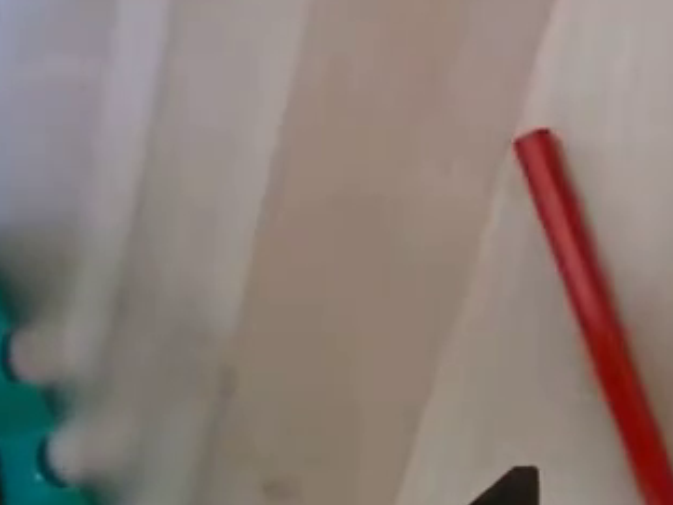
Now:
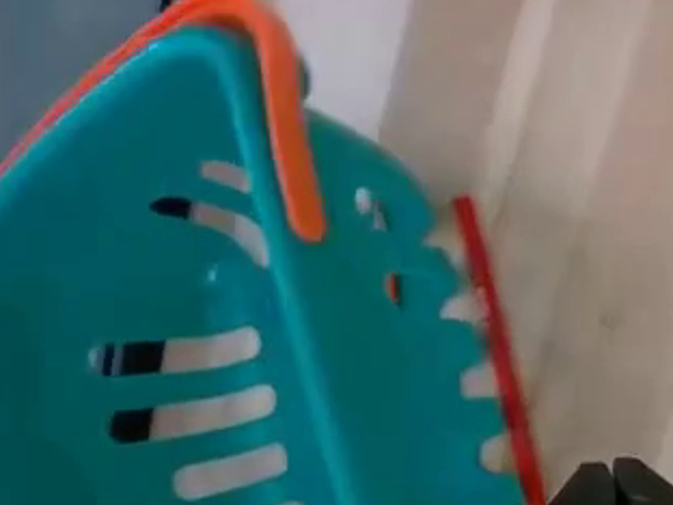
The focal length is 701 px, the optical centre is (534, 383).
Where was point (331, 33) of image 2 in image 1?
out of view
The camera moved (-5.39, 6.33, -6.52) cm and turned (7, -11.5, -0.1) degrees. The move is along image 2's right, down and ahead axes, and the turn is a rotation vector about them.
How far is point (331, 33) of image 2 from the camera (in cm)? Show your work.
In image 1: out of view, so can't triangulate
Depth ≈ 27.3 cm
